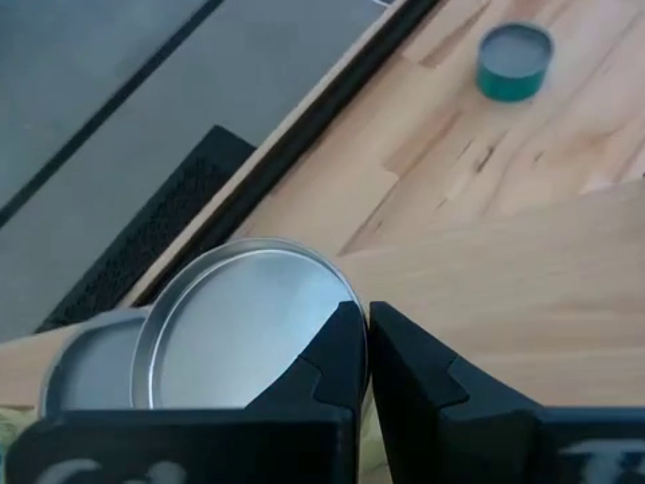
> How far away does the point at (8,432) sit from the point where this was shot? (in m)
Roughly 0.139 meters.
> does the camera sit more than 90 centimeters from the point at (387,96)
no
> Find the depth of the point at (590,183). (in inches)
It's 14.2 inches away.
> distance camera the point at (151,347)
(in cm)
Depth: 12.9 centimeters.
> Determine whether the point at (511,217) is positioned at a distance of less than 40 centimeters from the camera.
yes
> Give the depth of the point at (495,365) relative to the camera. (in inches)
It's 7.5 inches away.
